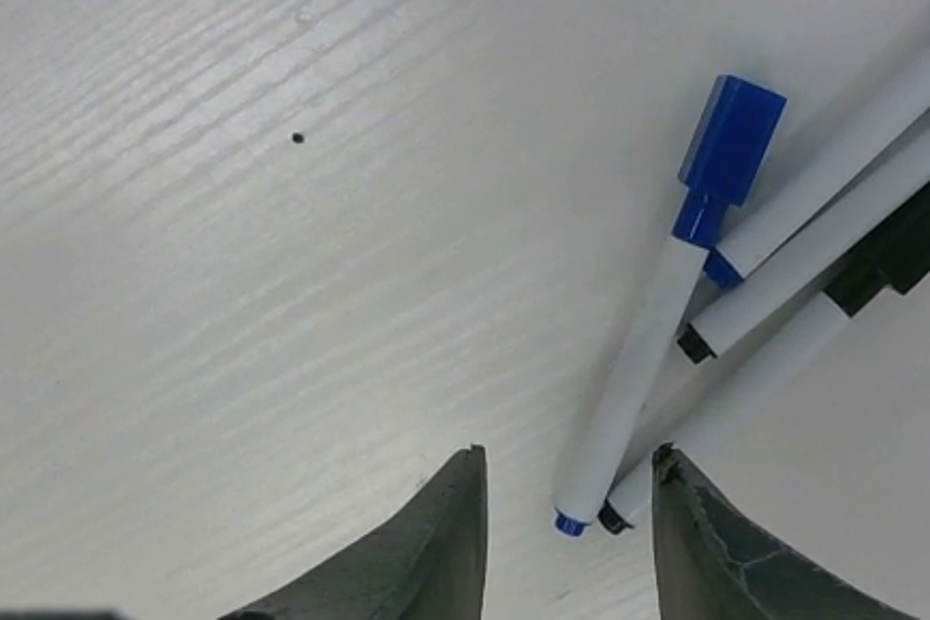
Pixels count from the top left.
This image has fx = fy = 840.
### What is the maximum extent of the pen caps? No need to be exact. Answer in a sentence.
Taking its longest dimension, one of the pen caps measures about 2 centimeters.

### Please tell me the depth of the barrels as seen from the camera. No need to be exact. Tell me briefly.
The barrels lie at roughly 18 centimeters from the camera.

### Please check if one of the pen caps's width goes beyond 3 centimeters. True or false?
false

